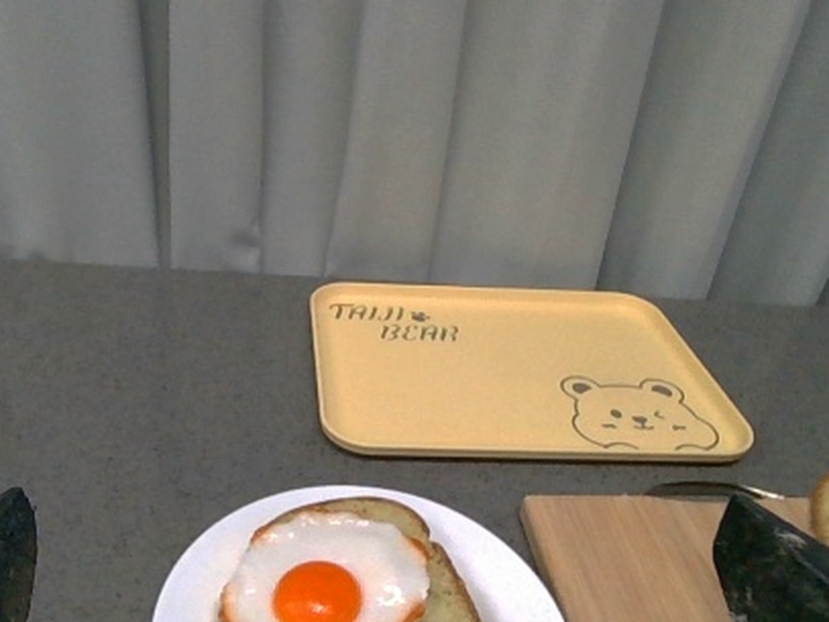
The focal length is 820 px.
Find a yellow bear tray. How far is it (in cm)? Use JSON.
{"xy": [432, 370], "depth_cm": 63.8}
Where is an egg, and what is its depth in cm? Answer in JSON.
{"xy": [324, 592], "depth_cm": 36.5}
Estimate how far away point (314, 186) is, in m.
0.711
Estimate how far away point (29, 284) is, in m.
0.719
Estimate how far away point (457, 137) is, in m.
0.688
